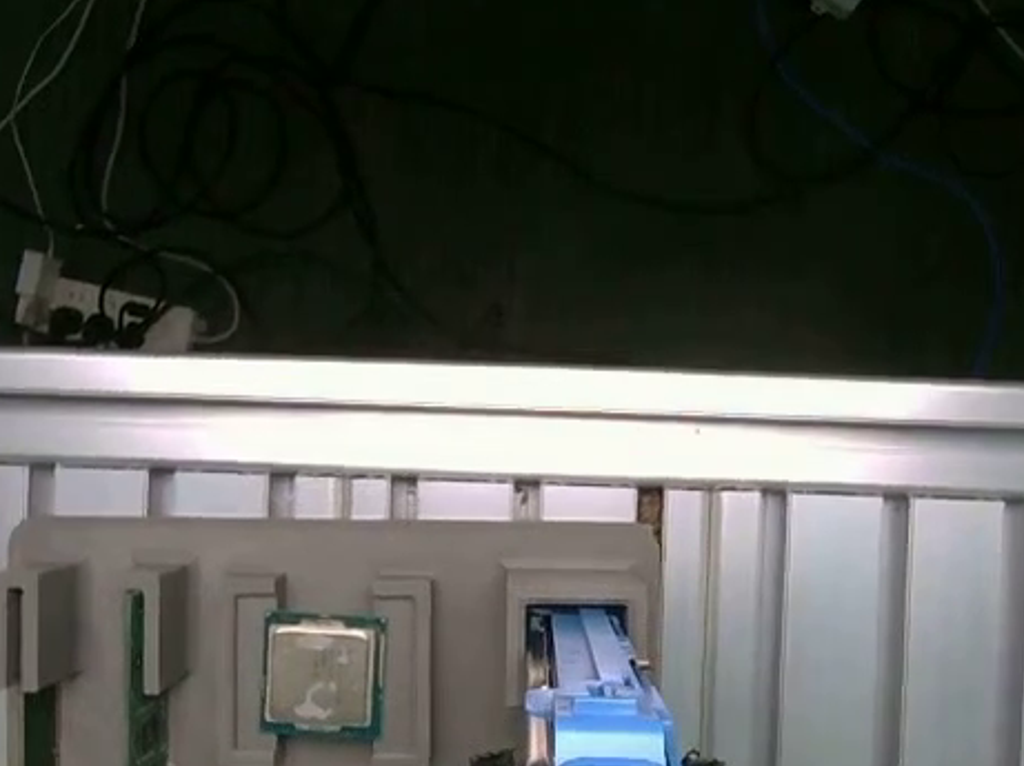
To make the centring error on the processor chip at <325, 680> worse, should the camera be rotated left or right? right
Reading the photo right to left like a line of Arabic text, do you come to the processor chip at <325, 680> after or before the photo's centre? after
